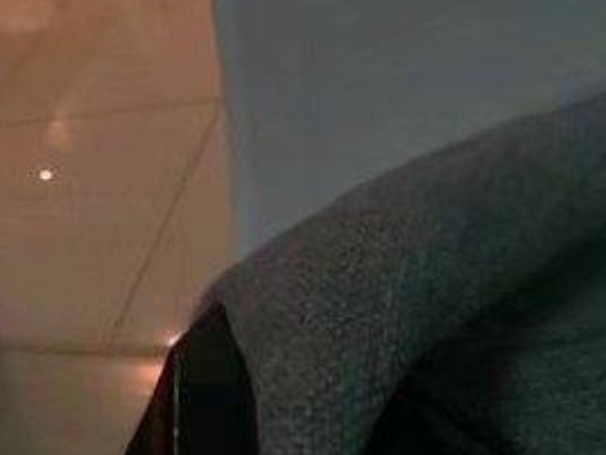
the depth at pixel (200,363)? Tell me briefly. The camera is separated from pixel (200,363) by 84 mm.
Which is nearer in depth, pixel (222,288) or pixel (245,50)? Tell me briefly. Comparing pixel (222,288) with pixel (245,50), the nearer to the camera is pixel (222,288).
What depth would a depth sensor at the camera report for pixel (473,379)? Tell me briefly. Pixel (473,379) has a depth from the camera of 102 mm.
